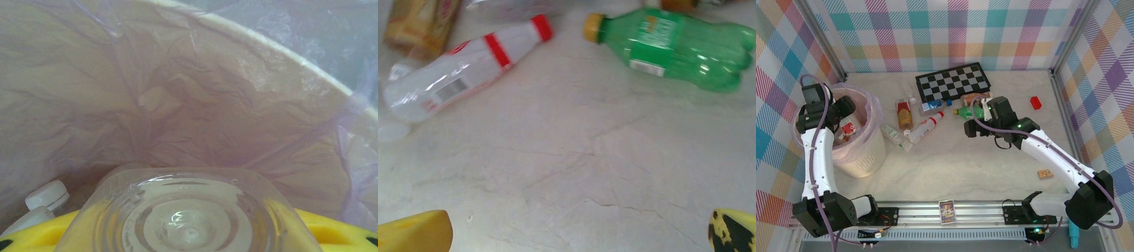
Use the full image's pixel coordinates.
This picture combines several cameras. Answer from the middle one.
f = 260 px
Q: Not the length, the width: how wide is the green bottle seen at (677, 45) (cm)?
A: about 5.7 centimeters
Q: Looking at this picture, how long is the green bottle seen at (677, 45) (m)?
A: about 0.161 meters
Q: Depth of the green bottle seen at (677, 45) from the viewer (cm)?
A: about 23.0 centimeters
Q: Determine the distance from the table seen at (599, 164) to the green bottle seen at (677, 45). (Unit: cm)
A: about 13.8 centimeters
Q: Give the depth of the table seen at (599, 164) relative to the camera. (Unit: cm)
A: about 27.6 centimeters
